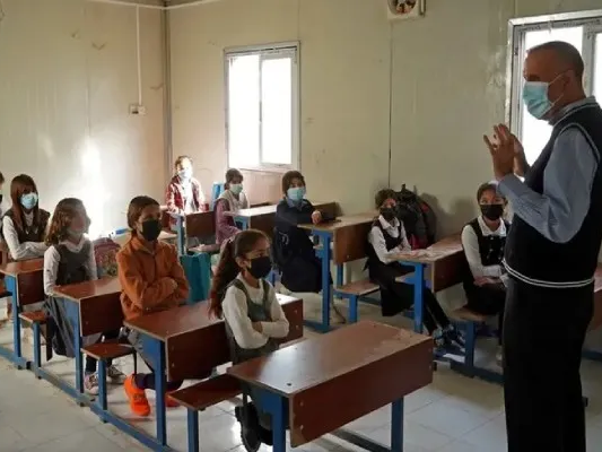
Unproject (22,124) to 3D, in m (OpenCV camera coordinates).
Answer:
(-2.60, -0.94, 6.86)

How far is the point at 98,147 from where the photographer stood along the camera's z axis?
7.42 meters

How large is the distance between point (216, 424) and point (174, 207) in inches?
140

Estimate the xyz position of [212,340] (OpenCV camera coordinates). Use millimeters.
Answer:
(-363, 474, 3002)

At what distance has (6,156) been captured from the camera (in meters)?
6.77

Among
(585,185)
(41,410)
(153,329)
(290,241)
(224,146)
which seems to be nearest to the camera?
(585,185)

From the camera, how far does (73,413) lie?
3.59 m

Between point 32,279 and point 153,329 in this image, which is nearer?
point 153,329

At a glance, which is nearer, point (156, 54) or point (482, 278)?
point (482, 278)

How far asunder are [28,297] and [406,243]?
2.36m

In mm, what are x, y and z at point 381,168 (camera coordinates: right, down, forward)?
(628, -447, 5635)

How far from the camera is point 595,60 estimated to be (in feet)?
14.1

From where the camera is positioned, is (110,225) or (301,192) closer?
(301,192)

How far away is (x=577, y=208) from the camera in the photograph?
6.39 feet

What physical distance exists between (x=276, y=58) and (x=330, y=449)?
4204 millimetres

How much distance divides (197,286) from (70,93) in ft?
13.5

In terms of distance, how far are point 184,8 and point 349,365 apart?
586 centimetres

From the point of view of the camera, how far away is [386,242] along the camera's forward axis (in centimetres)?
473

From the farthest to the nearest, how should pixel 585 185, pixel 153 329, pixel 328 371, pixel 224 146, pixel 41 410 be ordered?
pixel 224 146, pixel 41 410, pixel 153 329, pixel 328 371, pixel 585 185

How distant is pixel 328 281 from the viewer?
4.98 meters

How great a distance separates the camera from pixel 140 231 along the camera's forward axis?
344cm

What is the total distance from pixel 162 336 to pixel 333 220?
2551 mm

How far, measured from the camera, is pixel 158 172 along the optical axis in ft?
26.0
